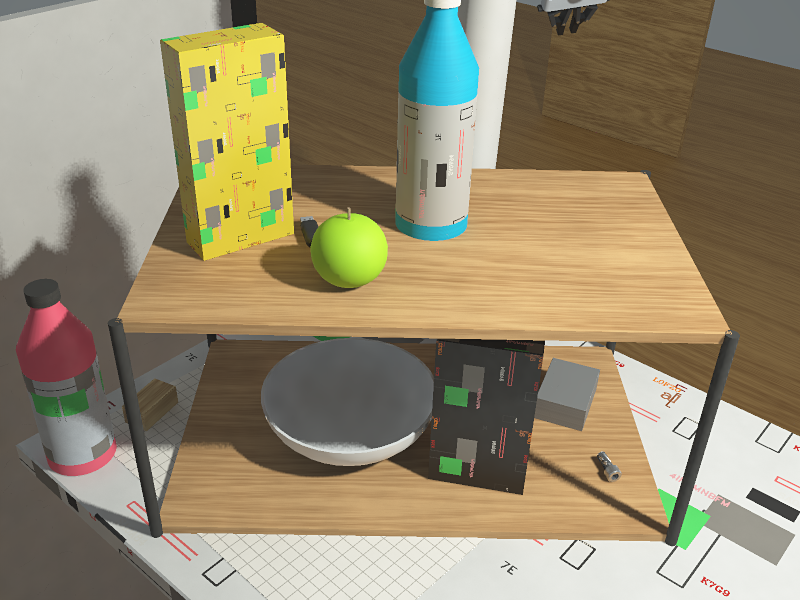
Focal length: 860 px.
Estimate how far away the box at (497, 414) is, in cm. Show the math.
Real span: about 9.4 cm
Edges: (432, 410), (533, 417)
Apparent span = sqrt((533 - 432)^2 + (417 - 410)^2) = 101 px
Distance from the camera = focal length * real span / apparent span = 860 * 9.4 / 101 = 80.0 cm
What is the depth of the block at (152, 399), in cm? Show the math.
Real span: about 3.6 cm
Edges: (143, 389), (165, 413)
Apparent span = sqrt((165 - 143)^2 + (413 - 389)^2) = 33 px
Distance from the camera = focal length * real span / apparent span = 860 * 3.6 / 33 = 93.8 cm
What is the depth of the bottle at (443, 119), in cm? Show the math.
Real span: about 6.6 cm
Edges: (398, 118), (474, 121)
Apparent span = sqrt((474 - 398)^2 + (121 - 118)^2) = 76 px
Distance from the camera = focal length * real span / apparent span = 860 * 6.6 / 76 = 74.7 cm
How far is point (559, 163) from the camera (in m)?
3.661
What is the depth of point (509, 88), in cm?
438.7
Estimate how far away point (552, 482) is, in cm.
86.9
